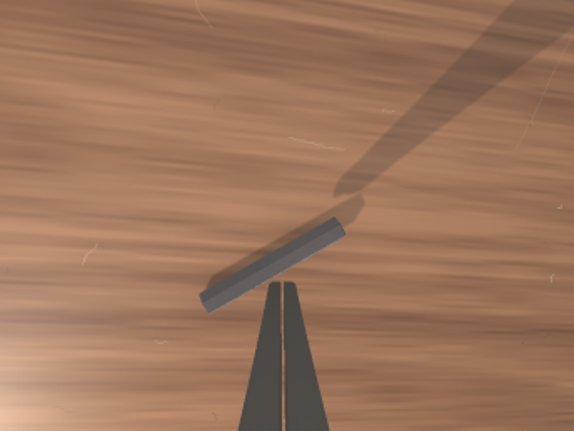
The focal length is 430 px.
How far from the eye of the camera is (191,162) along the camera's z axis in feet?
0.484

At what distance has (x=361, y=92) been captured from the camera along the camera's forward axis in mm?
152

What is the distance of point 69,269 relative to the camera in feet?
0.492

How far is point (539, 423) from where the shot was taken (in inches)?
8.14

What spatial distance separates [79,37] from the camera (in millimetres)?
131

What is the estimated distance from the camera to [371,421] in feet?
0.622

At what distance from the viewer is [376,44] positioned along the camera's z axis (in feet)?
0.485

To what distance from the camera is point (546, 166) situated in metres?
0.173
